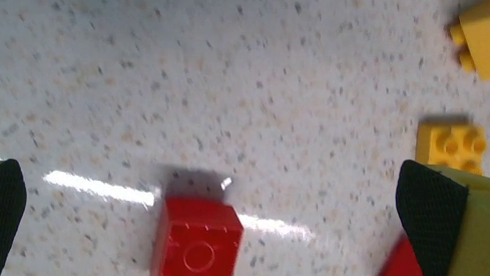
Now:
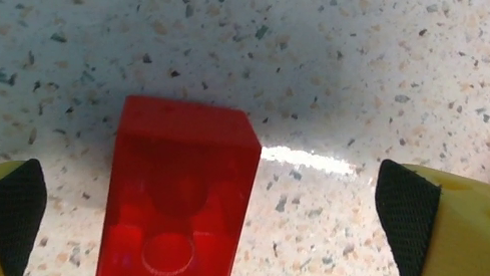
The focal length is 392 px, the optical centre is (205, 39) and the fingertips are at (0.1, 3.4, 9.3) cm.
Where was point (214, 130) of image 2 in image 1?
[216, 219]
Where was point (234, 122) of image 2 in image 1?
[227, 213]
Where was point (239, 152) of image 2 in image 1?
[230, 233]
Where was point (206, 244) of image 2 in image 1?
out of view
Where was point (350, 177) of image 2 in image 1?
[295, 243]
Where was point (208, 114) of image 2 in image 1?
[211, 209]
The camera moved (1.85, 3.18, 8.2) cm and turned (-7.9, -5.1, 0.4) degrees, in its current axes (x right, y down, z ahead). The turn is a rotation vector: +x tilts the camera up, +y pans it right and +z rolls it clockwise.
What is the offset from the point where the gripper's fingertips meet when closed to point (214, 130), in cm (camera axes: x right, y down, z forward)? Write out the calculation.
In image 1: (216, 219)
Lens distortion: small
With the camera's turn undone = (216, 219) rotated by (7.9, 5.1, -0.4) degrees = (251, 158)
Shift in x = 251 - 214 = 37 px
Pixels from centre = 251 - 205 = 46 px
Depth = (focal length · move right - pixels from centre · move ahead) / shift = (392 · 1.85 - 46 · 8.2) / 37 = (725.2 - 377.2) / 37 = 348 / 37 = 9.4 cm
Right of the camera = (x - centre x) · depth / focal length = (214 - 205) · 9.4 / 392 = 0.2 cm
Down from the camera = (y - centre y) · depth / focal length = (130 - 39) · 9.4 / 392 = 2.2 cm
Offset = (right, down, depth) - fingertips = (0.2, 2.2, 9.4) - (0.1, 3.4, 9.3) = (0.1, -1.2, 0.1) cm
Would the fingertips close on that exact spot? maybe
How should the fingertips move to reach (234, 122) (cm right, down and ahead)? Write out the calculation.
In image 1: (227, 213)
Lens distortion: small
With the camera's turn undone = (227, 213) rotated by (7.9, 5.1, -0.4) degrees = (261, 153)
Shift in y = 153 - 122 = 31 px
Pixels from centre = 153 - 39 = 114 px
Depth = (focal length · move down - pixels from centre · move ahead) / shift = (392 · 3.18 - 114 · 8.2) / 31 = (1246.56 - 934.8) / 31 = 311.76 / 31 = 10.1 cm
Right of the camera = (x - centre x) · depth / focal length = (234 - 205) · 10.1 / 392 = 0.7 cm
Down from the camera = (y - centre y) · depth / focal length = (122 - 39) · 10.1 / 392 = 2.1 cm
Offset = (right, down, depth) - fingertips = (0.7, 2.1, 10.1) - (0.1, 3.4, 9.3) = (0.6, -1.3, 0.8) cm
Would the fingertips close on that exact spot? maybe
